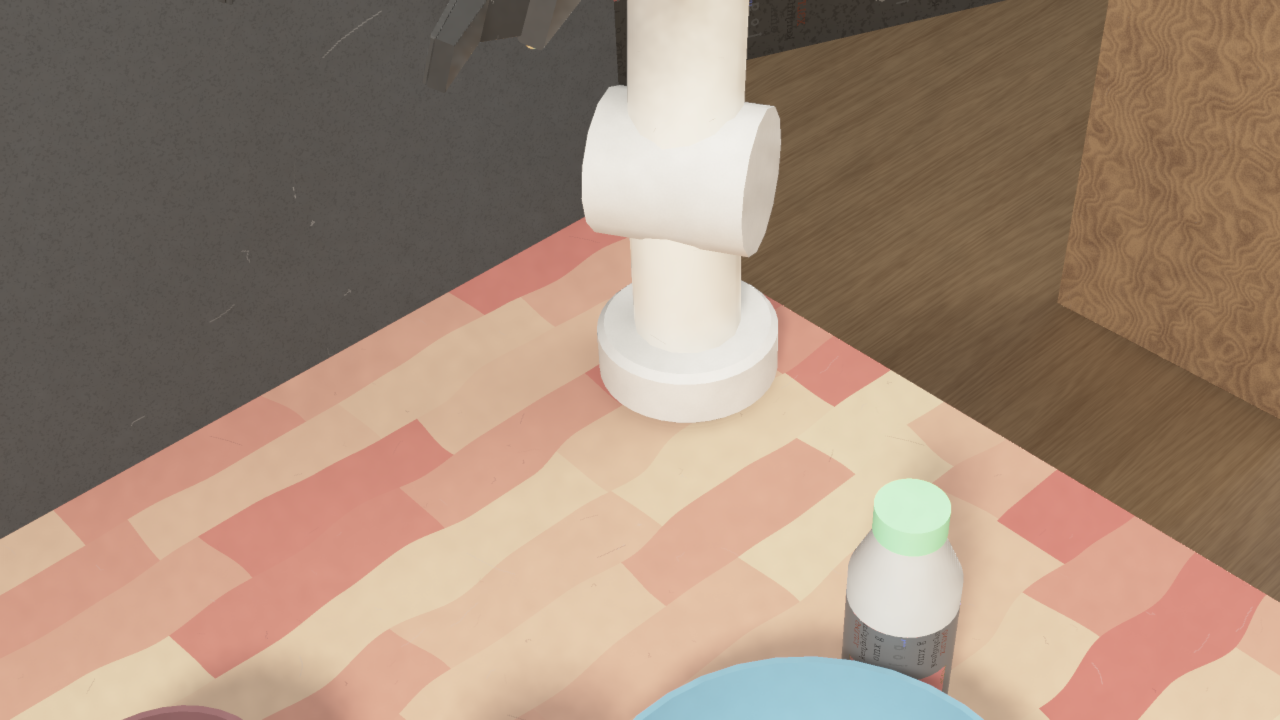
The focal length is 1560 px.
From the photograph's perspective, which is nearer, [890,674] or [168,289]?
[890,674]

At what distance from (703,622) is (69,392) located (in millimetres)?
337

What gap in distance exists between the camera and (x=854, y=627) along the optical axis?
2.107ft

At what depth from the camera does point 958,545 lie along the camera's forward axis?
2.512 feet

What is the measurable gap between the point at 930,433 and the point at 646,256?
179mm

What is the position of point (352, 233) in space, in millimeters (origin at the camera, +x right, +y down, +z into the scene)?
(-159, -70, 863)

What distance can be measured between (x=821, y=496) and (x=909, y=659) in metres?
0.169

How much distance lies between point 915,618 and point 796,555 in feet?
0.490

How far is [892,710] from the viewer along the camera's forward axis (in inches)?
24.95

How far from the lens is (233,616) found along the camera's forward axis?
74.9 cm

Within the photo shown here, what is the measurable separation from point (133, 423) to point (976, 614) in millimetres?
442

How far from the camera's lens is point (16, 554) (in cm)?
78.6

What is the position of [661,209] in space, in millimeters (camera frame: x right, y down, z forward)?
(11, -74, 762)

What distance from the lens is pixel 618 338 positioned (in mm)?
843

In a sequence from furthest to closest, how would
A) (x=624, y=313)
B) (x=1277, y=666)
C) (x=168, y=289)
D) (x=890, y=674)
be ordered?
1. (x=624, y=313)
2. (x=168, y=289)
3. (x=1277, y=666)
4. (x=890, y=674)

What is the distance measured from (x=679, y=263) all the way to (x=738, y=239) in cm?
4.3

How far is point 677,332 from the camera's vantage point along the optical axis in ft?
2.699

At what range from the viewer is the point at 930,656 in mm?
637

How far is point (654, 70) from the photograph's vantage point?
736mm

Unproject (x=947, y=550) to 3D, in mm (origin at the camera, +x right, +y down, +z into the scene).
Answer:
(122, 76, 620)

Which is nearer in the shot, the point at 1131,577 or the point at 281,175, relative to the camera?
the point at 1131,577

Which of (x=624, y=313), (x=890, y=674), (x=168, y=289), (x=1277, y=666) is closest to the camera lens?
(x=890, y=674)

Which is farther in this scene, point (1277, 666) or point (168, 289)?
point (168, 289)
